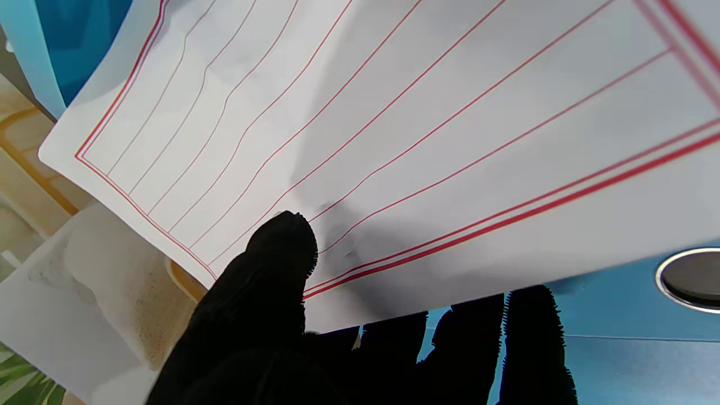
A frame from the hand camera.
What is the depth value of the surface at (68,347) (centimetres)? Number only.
33.9
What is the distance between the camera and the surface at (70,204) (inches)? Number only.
16.0
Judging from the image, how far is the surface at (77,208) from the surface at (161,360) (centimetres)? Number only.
23.2
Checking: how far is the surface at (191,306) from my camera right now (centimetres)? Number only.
43.7
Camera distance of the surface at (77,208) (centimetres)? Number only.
40.9
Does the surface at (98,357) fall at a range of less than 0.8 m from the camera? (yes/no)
Yes.
